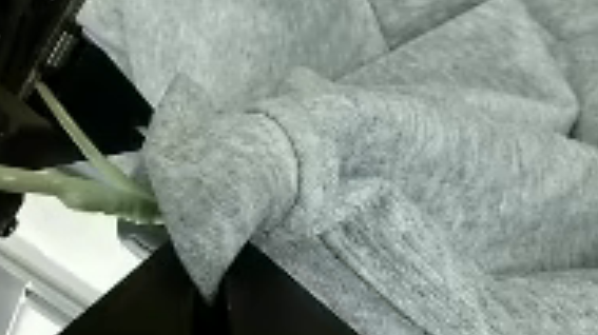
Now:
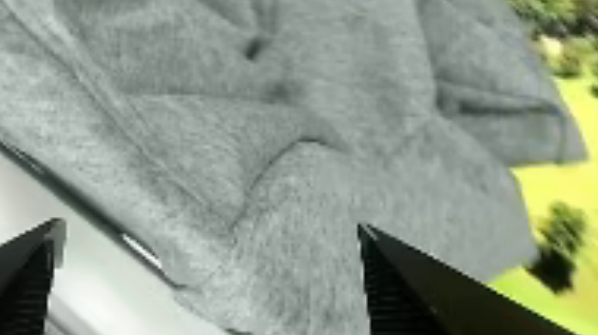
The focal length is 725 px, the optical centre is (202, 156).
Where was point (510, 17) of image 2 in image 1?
out of view
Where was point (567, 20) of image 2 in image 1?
out of view
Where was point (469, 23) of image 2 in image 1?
out of view
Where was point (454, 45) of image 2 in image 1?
out of view
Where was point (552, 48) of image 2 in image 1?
out of view
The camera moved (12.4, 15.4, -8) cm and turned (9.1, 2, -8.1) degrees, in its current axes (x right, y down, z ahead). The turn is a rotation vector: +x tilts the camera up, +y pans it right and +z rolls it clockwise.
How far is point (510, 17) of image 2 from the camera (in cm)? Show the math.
Same point in image 1: out of view, so can't triangulate
Estimated depth ≈ 43.7 cm
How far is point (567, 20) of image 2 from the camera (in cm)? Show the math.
Same point in image 1: out of view, so can't triangulate
Estimated depth ≈ 43.6 cm
